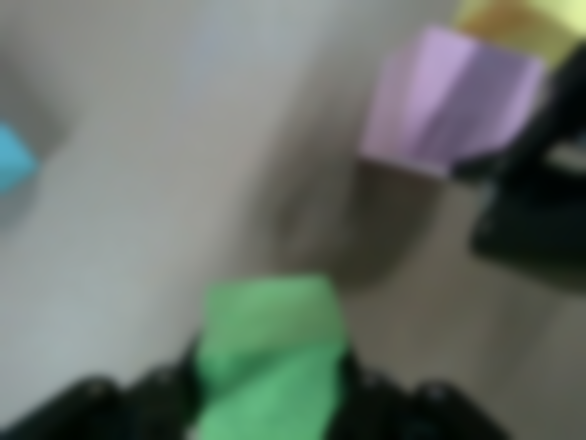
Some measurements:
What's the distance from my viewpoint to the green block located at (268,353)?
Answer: 12.9 centimeters.
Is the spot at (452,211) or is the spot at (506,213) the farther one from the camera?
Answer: The spot at (452,211).
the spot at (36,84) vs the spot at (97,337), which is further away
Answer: The spot at (97,337).
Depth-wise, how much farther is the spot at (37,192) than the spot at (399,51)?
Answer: 3.0 centimeters.
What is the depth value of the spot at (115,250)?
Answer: 22.8 centimeters.
